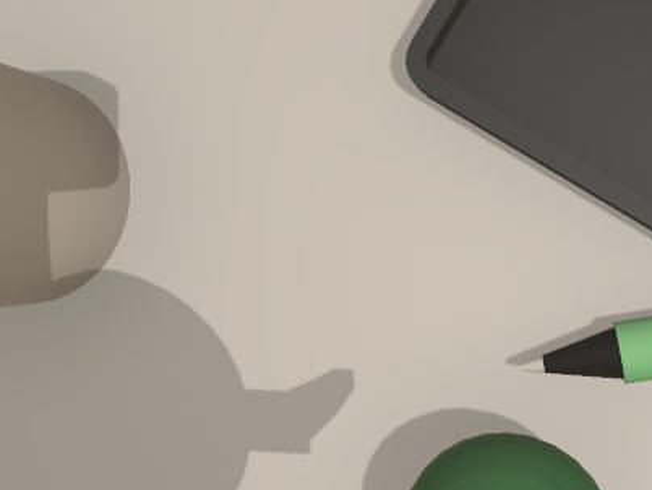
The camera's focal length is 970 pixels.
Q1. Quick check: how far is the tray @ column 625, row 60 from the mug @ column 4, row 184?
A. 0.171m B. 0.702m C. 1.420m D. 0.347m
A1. A. 0.171m

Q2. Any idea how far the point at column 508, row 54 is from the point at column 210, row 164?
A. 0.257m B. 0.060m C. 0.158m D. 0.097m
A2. D. 0.097m

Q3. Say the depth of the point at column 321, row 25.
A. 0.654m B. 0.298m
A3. B. 0.298m

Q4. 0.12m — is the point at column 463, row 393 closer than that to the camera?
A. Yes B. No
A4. B. No

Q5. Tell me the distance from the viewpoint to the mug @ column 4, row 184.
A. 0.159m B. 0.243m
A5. B. 0.243m

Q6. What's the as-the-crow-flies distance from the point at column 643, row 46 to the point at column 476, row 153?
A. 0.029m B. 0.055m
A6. B. 0.055m

